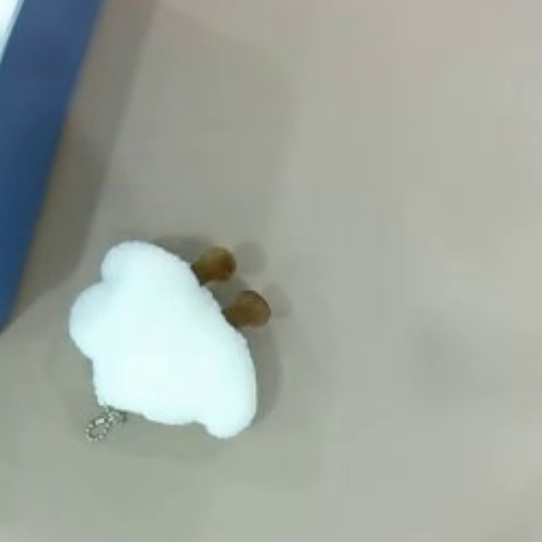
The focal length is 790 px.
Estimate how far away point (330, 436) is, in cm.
38.1
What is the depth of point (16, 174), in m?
0.393
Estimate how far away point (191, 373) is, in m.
0.361
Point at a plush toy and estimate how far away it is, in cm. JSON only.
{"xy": [170, 356], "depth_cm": 36.2}
